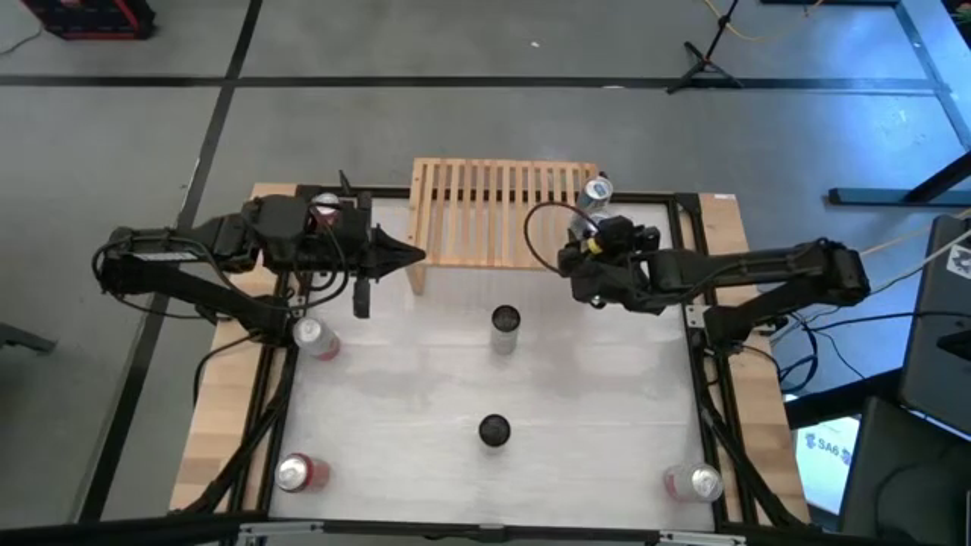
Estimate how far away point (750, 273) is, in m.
0.666
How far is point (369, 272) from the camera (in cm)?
65.5
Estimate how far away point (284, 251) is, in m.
0.594
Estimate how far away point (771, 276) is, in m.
0.663
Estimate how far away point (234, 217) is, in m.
0.631
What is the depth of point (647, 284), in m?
0.742
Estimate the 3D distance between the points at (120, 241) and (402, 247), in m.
0.387
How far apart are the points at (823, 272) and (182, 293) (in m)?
0.964
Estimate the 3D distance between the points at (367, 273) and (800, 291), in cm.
65.8
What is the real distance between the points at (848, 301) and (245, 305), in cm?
98.1
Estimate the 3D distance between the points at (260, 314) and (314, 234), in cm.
33.6
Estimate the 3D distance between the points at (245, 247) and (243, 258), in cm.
1.5
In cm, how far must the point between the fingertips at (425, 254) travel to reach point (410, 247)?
2.4
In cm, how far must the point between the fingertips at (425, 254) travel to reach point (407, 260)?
2.9
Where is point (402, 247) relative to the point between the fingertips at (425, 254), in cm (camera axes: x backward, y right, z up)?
1.5, -3.0, 0.8
